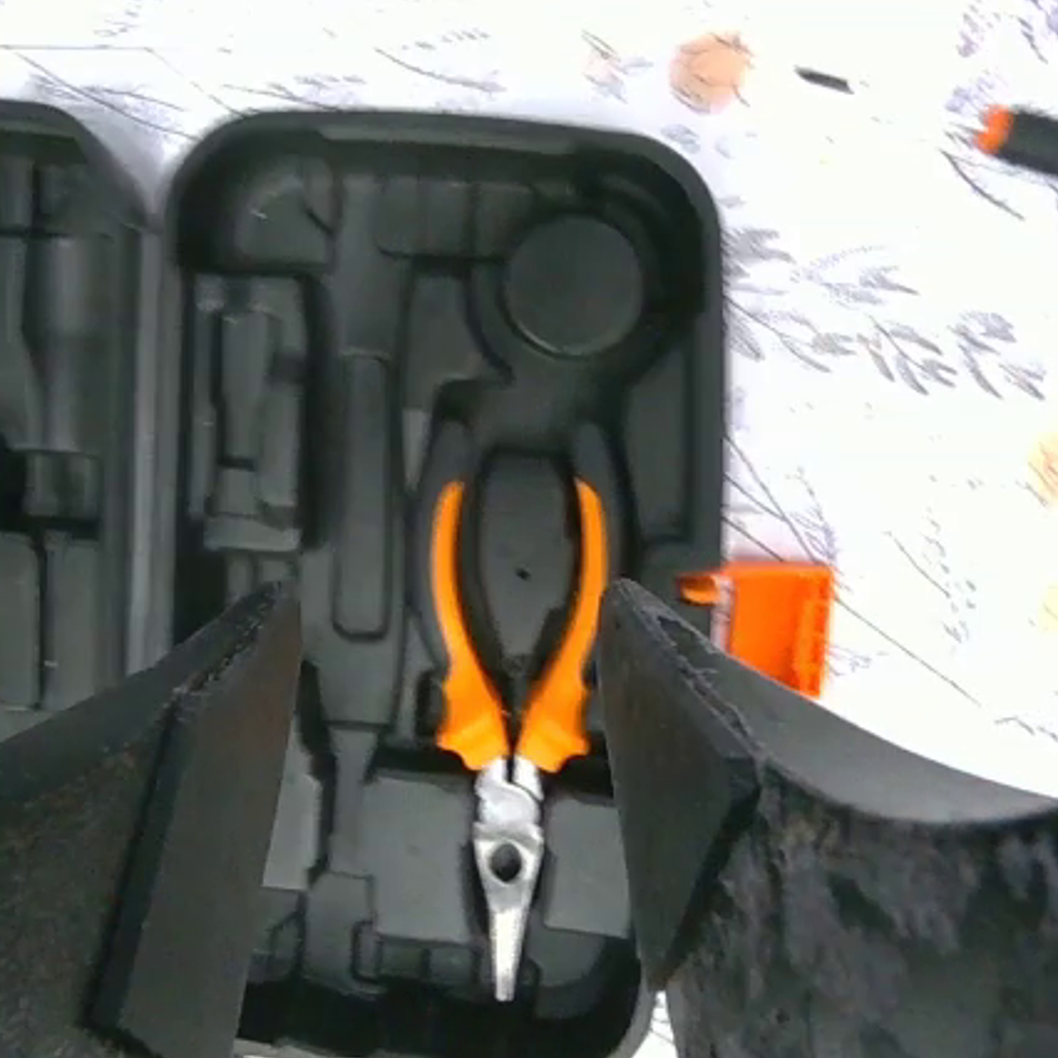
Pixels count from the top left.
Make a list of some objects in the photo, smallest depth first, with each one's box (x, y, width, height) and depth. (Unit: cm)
1. orange plastic part: [974, 107, 42, 49], 24.1 cm
2. orange plastic part: [517, 482, 91, 293], 25.5 cm
3. orange plastic part: [430, 482, 79, 288], 25.9 cm
4. orange-handled pliers: [427, 472, 184, 529], 26.3 cm
5. orange plastic part: [680, 561, 154, 137], 26.5 cm

